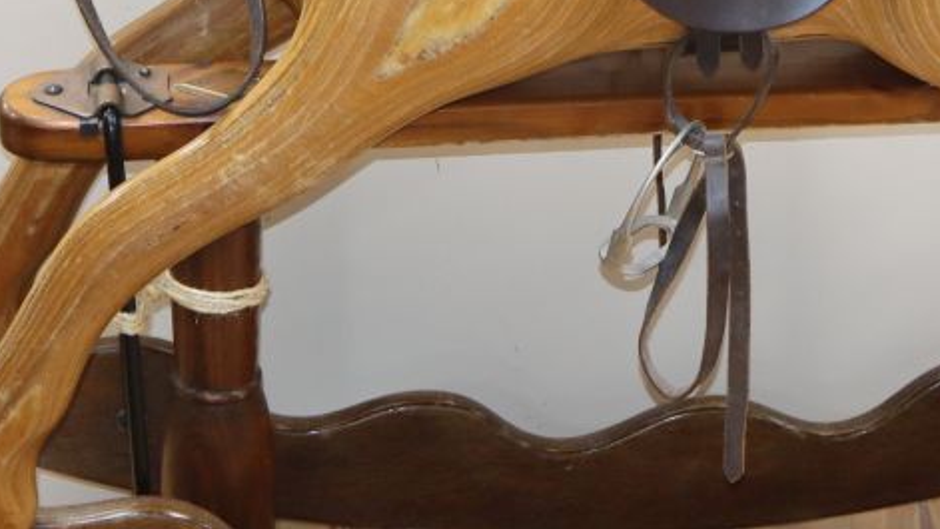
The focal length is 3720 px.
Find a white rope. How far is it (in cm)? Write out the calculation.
Location: (188, 302)
Opposite edges: (110, 324), (268, 288)
Size in the image = sqrt((268 - 110)^2 + (324 - 288)^2) = 162 px
Real size: about 12.3 cm
Depth = focal length * real size / size in the image = 3720 * 12.3 / 162 = 282.4 cm
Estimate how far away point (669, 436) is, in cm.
314.9
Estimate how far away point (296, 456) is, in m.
3.10
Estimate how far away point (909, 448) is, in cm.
320.4
